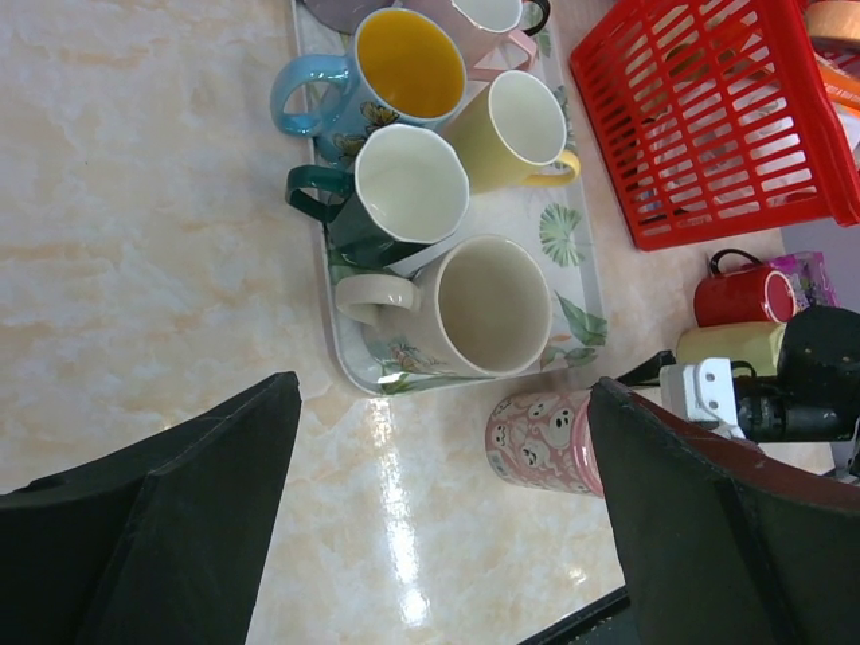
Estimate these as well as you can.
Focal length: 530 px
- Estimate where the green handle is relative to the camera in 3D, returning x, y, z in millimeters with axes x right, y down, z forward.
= (-68, -91, 334)
